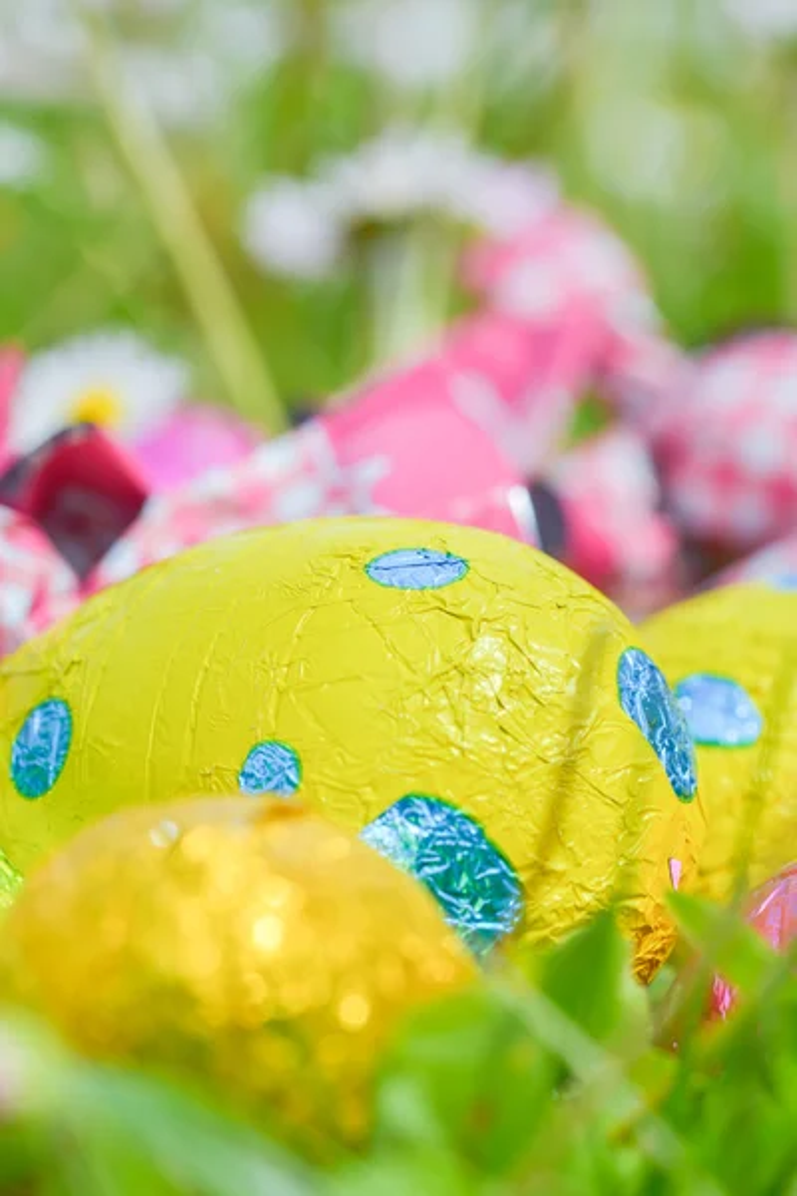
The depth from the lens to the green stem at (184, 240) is 0.30 metres.
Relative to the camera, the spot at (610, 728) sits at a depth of 0.17 metres.
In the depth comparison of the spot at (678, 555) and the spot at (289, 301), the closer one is the spot at (678, 555).
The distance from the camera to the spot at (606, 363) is 0.27 metres.
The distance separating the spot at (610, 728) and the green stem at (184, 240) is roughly 0.14 metres.
